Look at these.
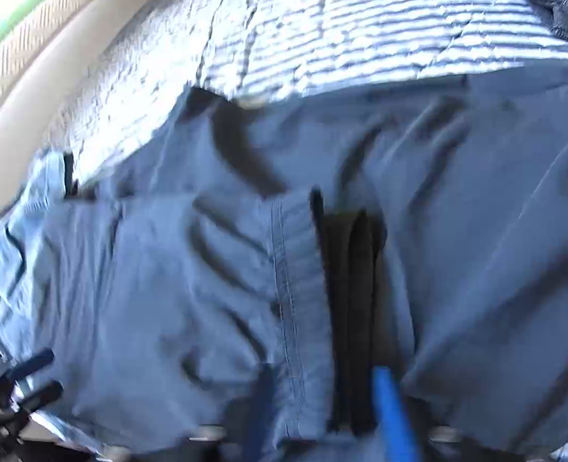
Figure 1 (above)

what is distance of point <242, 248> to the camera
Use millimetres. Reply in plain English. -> Somewhere near 177 millimeters.
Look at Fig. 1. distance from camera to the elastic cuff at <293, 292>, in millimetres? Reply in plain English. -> It's 133 millimeters away.
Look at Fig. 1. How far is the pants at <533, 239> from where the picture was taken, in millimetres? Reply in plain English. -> Maybe 112 millimeters.
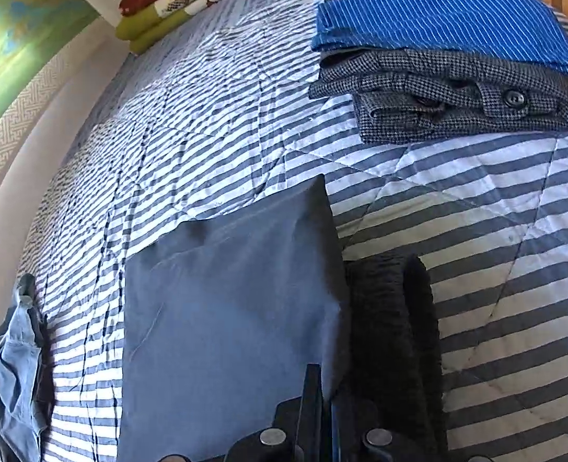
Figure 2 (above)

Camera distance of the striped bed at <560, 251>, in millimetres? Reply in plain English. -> I'd say 137 millimeters.
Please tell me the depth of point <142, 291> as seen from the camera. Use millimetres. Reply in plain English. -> Depth: 275 millimeters.
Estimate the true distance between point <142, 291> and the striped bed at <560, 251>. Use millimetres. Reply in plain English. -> Close to 324 millimeters.
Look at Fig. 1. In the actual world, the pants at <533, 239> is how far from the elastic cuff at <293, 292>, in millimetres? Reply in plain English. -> Close to 110 millimeters.
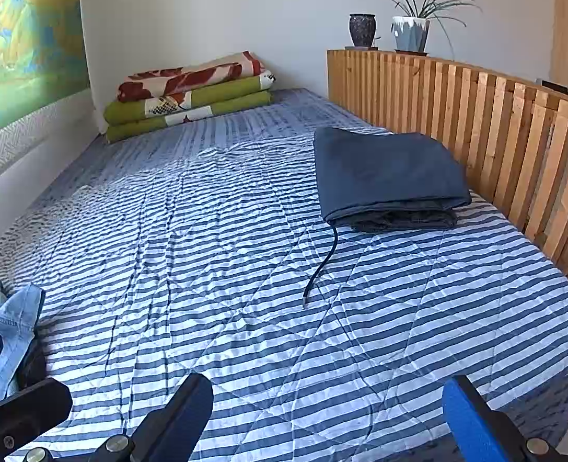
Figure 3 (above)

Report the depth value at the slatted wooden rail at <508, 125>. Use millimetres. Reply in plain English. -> Around 496 millimeters.
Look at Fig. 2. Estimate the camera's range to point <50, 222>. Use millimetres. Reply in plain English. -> That's 716 millimeters.
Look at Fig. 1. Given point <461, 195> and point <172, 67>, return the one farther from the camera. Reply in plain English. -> Farther: point <172, 67>
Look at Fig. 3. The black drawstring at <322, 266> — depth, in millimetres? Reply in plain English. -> About 455 millimeters from the camera.
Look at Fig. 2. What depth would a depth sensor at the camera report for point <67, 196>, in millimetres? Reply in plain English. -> Around 697 millimeters.
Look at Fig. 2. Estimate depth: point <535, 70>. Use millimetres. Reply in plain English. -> That's 161 millimeters.
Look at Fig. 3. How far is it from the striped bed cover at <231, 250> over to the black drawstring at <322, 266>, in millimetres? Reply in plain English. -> About 157 millimeters, straight-line.
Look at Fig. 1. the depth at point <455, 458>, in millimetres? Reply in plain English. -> Roughly 51 millimeters.
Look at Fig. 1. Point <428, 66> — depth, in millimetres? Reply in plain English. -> It's roughly 208 millimeters from the lens.
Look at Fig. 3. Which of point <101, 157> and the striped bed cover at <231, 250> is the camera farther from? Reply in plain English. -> That would be point <101, 157>.
